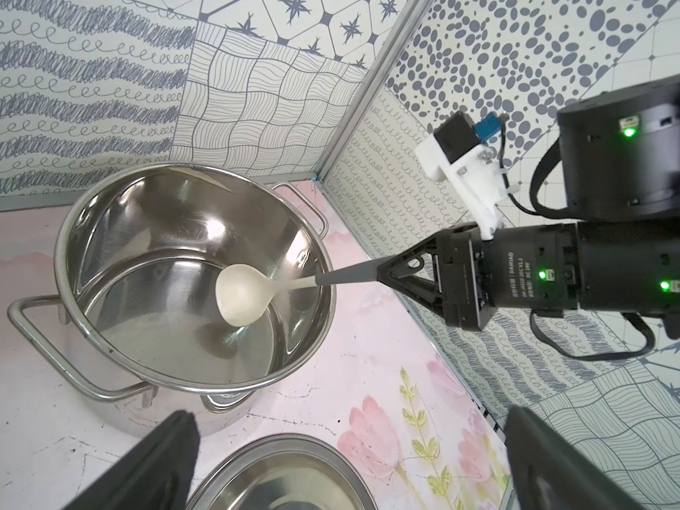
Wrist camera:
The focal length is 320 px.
The difference in camera distance, the spot at pixel (219, 345) minus the spot at pixel (201, 489), is ten centimetres.
The camera sees the spot at pixel (318, 139) at a depth of seventy-eight centimetres.
The spot at pixel (385, 457) sits forty-nine centimetres from the camera.
